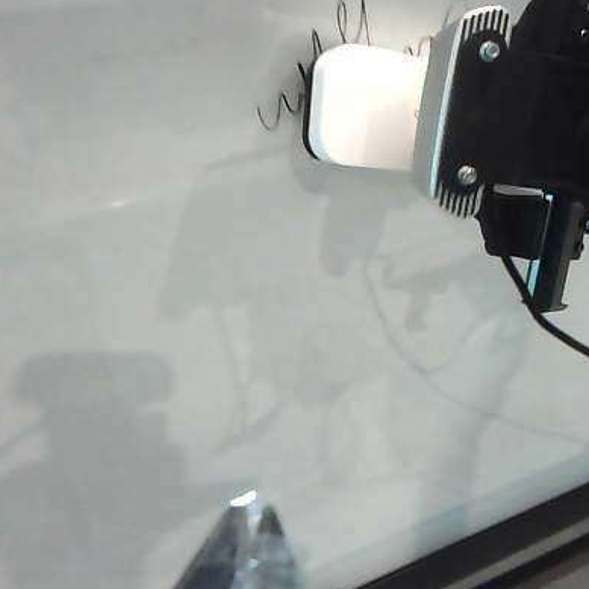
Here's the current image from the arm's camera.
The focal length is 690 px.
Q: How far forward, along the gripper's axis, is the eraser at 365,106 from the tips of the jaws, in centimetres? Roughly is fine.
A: 31 cm along the approach axis.
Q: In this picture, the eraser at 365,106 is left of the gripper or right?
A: The eraser at 365,106? right.
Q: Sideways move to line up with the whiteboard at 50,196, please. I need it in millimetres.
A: Probably 126 mm to the left.
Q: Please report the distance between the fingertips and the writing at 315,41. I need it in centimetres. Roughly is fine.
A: Around 31 cm to the writing at 315,41.
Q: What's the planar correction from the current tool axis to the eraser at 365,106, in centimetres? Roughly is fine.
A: Shift 3 cm to the right and 3 cm down.
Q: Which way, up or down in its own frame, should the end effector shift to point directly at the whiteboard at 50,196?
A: Go down.
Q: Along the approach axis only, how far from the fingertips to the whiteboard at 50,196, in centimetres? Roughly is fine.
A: 25 cm more.
